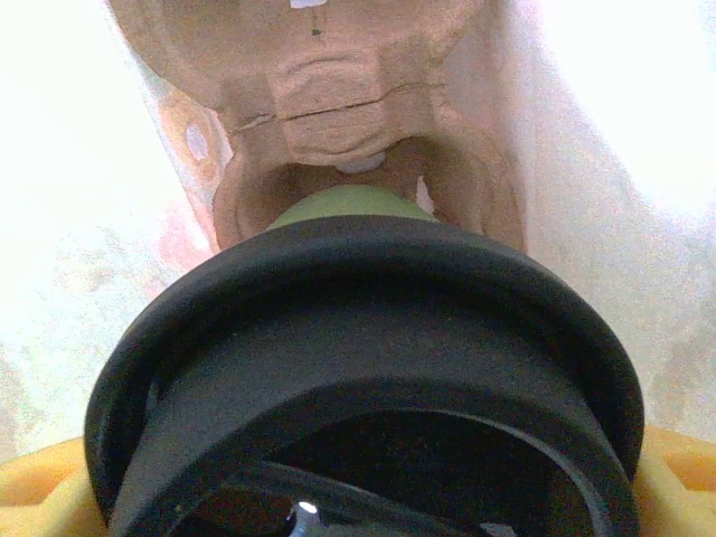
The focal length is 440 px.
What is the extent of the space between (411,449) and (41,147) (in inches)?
7.53

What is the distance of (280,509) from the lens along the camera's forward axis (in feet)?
0.258

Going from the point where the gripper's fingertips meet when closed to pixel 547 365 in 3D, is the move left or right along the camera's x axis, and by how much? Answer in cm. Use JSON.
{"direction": "right", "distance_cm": 2.8}

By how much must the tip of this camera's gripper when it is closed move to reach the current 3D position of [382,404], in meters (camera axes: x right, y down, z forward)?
(0.002, -0.018, -0.036)

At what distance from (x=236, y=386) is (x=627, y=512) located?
0.179 feet

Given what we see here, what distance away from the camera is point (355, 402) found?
0.186 feet

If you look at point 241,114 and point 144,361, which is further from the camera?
point 241,114

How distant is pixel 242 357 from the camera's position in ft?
0.215

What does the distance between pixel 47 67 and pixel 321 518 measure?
18.8cm

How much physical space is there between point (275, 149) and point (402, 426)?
0.101 meters

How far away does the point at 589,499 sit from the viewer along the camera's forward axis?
5.9cm

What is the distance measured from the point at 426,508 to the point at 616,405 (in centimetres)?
3.9

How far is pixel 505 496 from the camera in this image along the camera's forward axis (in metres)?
0.079

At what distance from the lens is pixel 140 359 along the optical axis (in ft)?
0.222

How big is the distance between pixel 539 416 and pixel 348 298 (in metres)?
0.032

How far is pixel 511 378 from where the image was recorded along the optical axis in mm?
60

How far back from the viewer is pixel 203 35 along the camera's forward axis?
0.448 feet

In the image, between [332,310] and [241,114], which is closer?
[332,310]

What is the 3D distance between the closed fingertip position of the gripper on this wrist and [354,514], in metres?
0.024

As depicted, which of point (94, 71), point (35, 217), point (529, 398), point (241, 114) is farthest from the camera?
point (35, 217)

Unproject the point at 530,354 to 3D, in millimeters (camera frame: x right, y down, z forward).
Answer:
(27, 13, 68)

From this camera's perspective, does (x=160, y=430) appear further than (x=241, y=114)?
No

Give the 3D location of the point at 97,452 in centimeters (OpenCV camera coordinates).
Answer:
(-4.2, 2.9, 6.9)

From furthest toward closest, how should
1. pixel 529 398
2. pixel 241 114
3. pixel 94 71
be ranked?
pixel 94 71 → pixel 241 114 → pixel 529 398

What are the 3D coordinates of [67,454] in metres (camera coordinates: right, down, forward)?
(-0.049, 0.031, 0.072)

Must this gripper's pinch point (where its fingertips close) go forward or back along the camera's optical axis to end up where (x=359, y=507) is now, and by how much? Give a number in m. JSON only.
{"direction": "back", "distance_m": 0.024}

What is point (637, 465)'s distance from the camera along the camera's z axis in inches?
2.71
